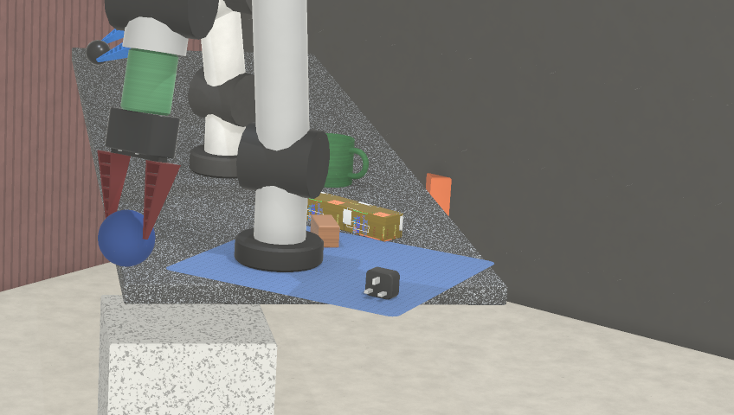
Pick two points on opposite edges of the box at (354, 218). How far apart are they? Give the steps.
Real size ≈ 4.9 cm
Opposite edges: (351, 232), (359, 202)
Size in pixels = √((359 - 351)² + (232 - 202)²) = 31 px
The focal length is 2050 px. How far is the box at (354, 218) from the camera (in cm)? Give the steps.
Depth = focal length · real size / size in pixels = 2050 · 4.9 / 31 = 324.0 cm
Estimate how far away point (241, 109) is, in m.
3.465
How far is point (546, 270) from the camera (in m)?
6.010
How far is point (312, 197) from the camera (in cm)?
294.8
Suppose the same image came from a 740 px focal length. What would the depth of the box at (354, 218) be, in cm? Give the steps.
Depth = focal length · real size / size in pixels = 740 · 4.9 / 31 = 117.0 cm
